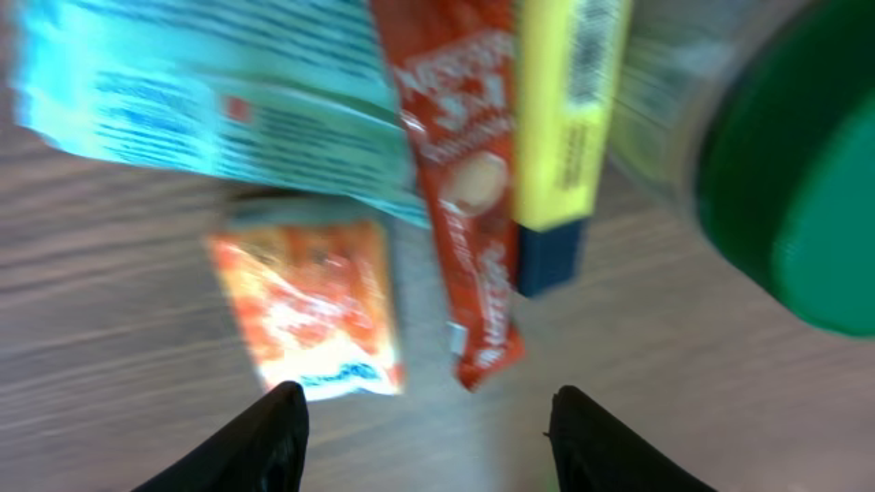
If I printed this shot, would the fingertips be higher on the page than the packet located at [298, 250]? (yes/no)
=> No.
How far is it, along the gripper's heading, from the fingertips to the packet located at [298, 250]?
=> 4.6 centimeters along the approach axis.
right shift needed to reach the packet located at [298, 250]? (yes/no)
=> No
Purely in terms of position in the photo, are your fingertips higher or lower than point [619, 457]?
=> In the photo, the fingertips appear higher than point [619, 457].
